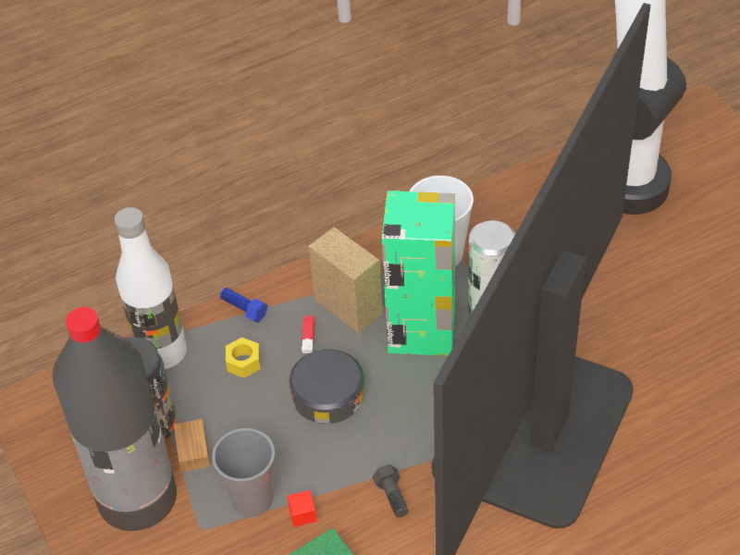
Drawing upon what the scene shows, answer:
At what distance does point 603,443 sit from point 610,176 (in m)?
0.295

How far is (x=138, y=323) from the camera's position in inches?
64.01

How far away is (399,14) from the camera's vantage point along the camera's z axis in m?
3.262

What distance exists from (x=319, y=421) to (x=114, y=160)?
1.509 metres

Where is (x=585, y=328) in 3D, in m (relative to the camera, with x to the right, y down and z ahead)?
(0.255, 0.061, 1.703)

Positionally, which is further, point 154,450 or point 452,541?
point 154,450

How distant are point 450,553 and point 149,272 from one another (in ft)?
1.502

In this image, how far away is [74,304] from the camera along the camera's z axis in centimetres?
275.1

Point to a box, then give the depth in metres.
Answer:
(419, 272), 1.574 metres

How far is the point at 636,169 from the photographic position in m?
1.779

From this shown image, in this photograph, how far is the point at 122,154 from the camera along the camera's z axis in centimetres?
300.9

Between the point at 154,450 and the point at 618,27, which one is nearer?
the point at 154,450

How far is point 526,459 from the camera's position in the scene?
1578 mm

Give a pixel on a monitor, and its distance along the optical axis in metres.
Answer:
[541, 337], 1.437 metres

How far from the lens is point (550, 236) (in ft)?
4.437

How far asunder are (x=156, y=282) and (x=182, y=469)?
208mm

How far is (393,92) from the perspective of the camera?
10.153 ft

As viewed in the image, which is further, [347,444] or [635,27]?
[347,444]

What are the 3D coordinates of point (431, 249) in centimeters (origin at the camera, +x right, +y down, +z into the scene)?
(6.6, -3.0, 154.3)
